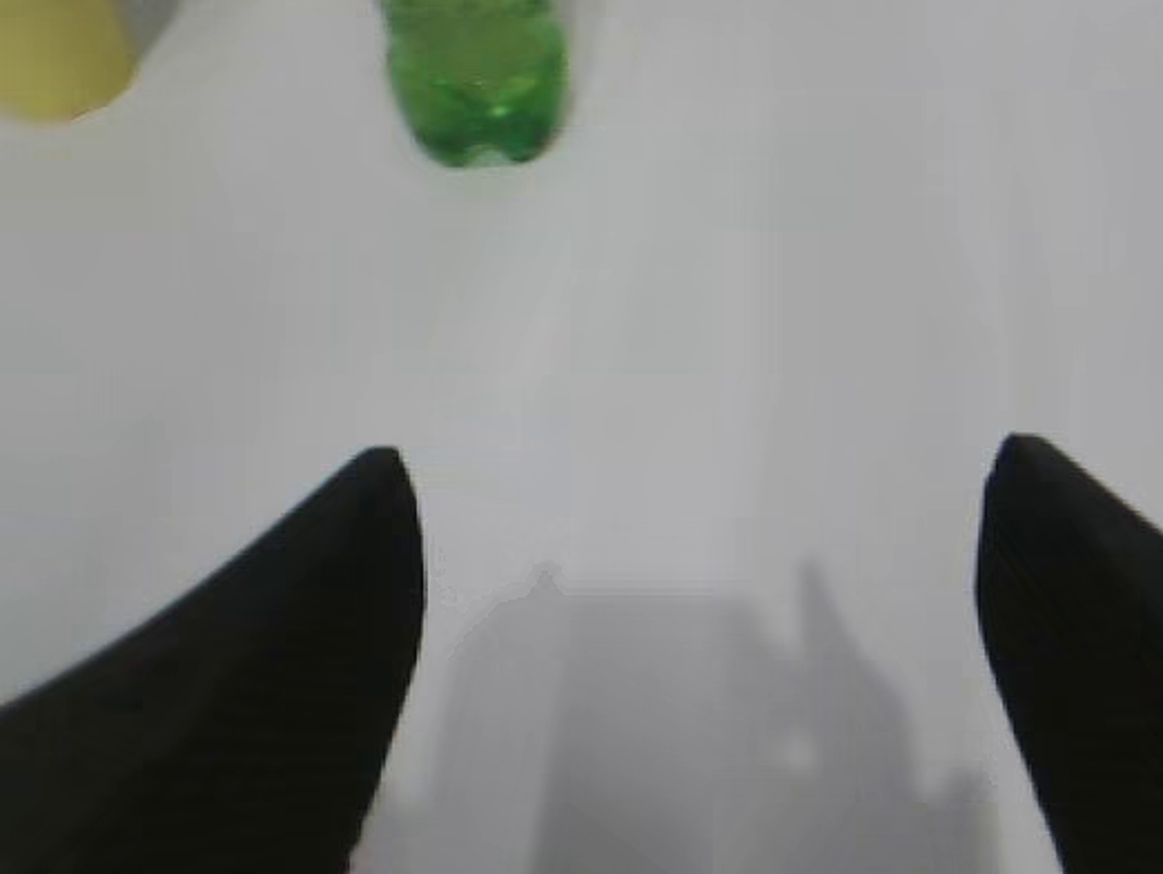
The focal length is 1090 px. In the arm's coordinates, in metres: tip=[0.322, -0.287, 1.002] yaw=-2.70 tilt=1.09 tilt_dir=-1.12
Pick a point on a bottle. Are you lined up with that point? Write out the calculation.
Bottle: pixel (497, 76)
Going straight down, the gripper lands at: (705, 854)
Offset right in the image ≈ -0.061 m
Offset up in the image ≈ 0.209 m
Image right, in the arm's axes = (cos(yaw), sin(yaw)) = (cos(-2.70), sin(-2.70)) = (-0.904, -0.427)
Image up, in the arm's axes = (-sin(yaw), cos(yaw)) = (0.427, -0.904)
Move = offset right × image right + offset up × image up = -0.061 × (-0.904, -0.427) + 0.209 × (0.427, -0.904) = (0.144, -0.163) m
New position = tip + move = (0.322, -0.287) + (0.144, -0.163) = (0.466, -0.450) m
Length of the move = √(0.144² + (-0.163)²) = 0.217 m
Lined up (within 0.02 m)? 0.217 ≥ 0.02, so no
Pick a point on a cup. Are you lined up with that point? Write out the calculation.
Cup: pixel (67, 54)
Going straight down, the gripper lands at: (705, 854)
Offset right in the image ≈ -0.205 m
Offset up in the image ≈ 0.234 m
Image right, in the arm's axes = (cos(yaw), sin(yaw)) = (cos(-2.70), sin(-2.70)) = (-0.904, -0.427)
Image up, in the arm's axes = (-sin(yaw), cos(yaw)) = (0.427, -0.904)
Move = offset right × image right + offset up × image up = -0.205 × (-0.904, -0.427) + 0.234 × (0.427, -0.904) = (0.285, -0.124) m
New position = tip + move = (0.322, -0.287) + (0.285, -0.124) = (0.607, -0.411) m
Length of the move = √(0.285² + (-0.124)²) = 0.311 m
Lined up (within 0.02 m)? 0.311 ≥ 0.02, so no
